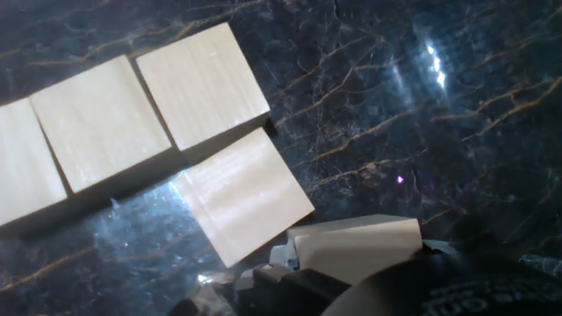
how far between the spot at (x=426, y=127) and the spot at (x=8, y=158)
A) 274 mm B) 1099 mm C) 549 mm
A)
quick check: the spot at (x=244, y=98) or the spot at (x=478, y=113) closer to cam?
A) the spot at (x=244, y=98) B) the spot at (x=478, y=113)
A)
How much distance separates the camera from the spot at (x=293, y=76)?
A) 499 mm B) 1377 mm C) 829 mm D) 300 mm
D)
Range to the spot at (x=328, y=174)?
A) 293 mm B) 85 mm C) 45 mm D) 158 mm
A)
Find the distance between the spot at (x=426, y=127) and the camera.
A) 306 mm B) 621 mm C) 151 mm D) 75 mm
A)
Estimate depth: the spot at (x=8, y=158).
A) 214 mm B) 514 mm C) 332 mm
A)
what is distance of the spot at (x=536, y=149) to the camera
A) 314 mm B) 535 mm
A)
